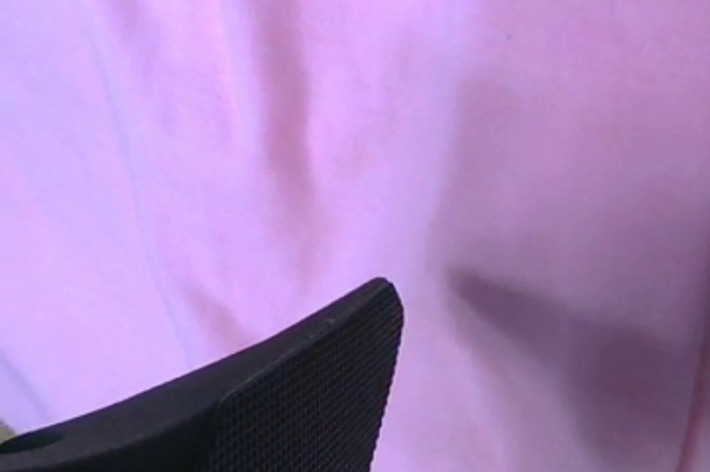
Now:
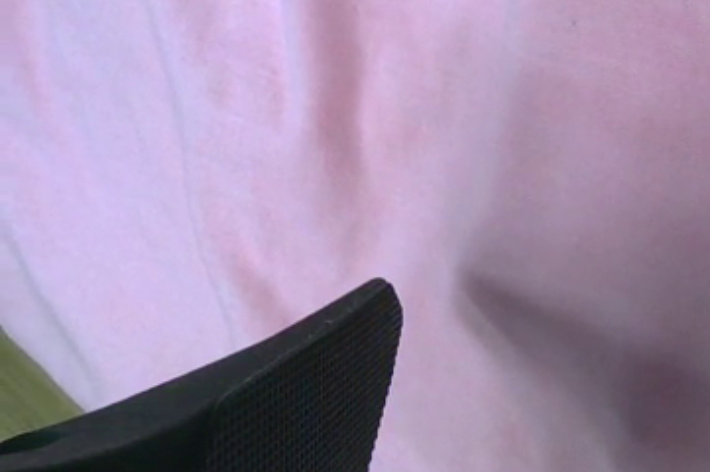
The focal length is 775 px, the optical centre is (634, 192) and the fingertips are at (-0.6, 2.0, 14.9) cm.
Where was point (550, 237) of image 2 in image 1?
[500, 238]
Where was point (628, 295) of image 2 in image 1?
[576, 288]
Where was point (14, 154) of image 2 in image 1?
out of view
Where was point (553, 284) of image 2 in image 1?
[506, 282]
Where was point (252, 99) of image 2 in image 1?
[201, 126]
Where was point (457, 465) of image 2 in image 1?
[421, 468]
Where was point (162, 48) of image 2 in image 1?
[107, 81]
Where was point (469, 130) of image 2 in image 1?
[416, 144]
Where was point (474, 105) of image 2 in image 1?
[420, 119]
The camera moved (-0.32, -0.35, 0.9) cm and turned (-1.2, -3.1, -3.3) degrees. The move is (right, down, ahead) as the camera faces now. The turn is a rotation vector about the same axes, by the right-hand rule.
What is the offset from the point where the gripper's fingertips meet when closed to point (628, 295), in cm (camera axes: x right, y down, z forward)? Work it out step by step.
In image 1: (576, 288)
Lens distortion: small
Without the rotation = (576, 288) rotated by (1.2, 3.1, 3.3) degrees = (613, 269)
Parallax in y = 269 - 295 = -26 px
Pixels from centre = 269 - 192 = 77 px
Depth = (focal length * move down - pixels from centre * move ahead) / parallax = (775 * (-0.35) - 77 * 0.9) / (-26) = (-271.25 - 69.3) / (-26) = -340.55 / (-26) = 13.1 cm
Right of the camera = (x - centre x) * depth / focal length = (628 - 634) * 13.1 / 775 = -0.1 cm
Down from the camera = (y - centre y) * depth / focal length = (295 - 192) * 13.1 / 775 = 1.7 cm
Offset = (right, down, depth) - fingertips = (-0.1, 1.7, 13.1) - (-0.6, 2.0, 14.9) = (0.5, -0.3, -1.8) cm
Between the fingers? maybe
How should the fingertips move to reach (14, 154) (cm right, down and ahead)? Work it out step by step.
In image 1: out of view, so can't triangulate
Depth by eye ≈ 22.9 cm
Right of the camera ≈ -18.6 cm
Down from the camera ≈ -1.2 cm
Offset = (right, down, depth) - fingertips = (-18.6, -1.2, 22.9) - (-0.6, 2.0, 14.9) = (-18.0, -3.2, 8.0) cm
Between the fingers? no
